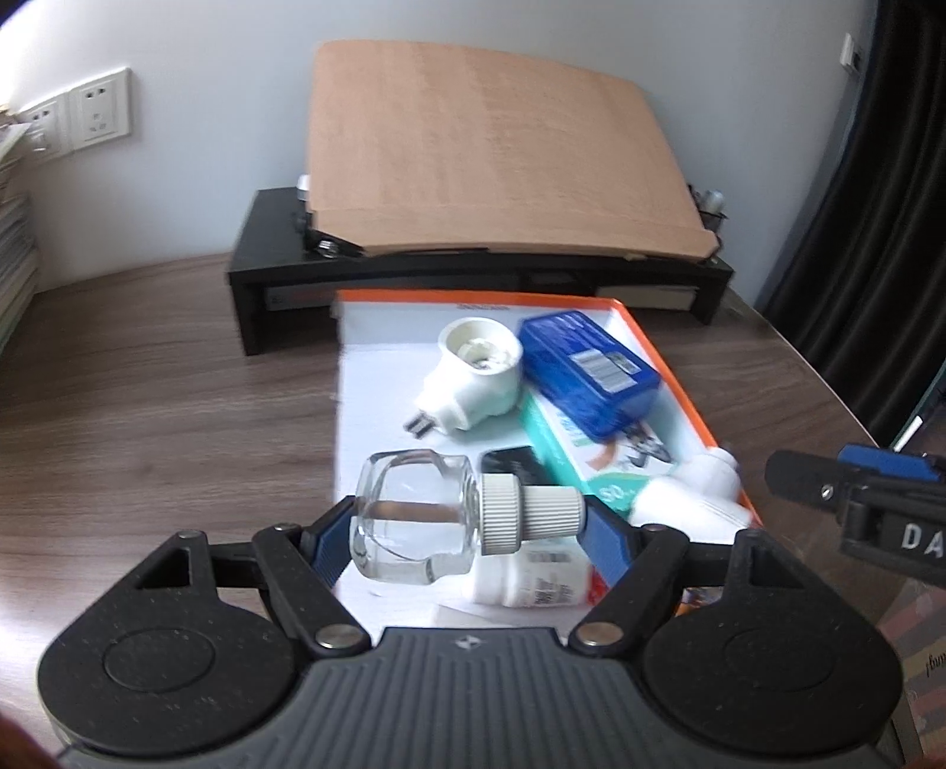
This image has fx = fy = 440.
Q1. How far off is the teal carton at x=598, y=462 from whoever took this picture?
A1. ~0.25 meters.

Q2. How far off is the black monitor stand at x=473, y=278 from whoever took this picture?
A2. ~0.36 meters.

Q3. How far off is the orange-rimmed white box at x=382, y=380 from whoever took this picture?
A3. ~0.32 meters.

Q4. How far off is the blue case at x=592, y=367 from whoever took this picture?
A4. ~0.26 meters.

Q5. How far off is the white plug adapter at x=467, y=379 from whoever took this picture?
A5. ~0.26 meters.

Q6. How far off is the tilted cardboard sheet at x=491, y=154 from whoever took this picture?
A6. ~0.34 meters.

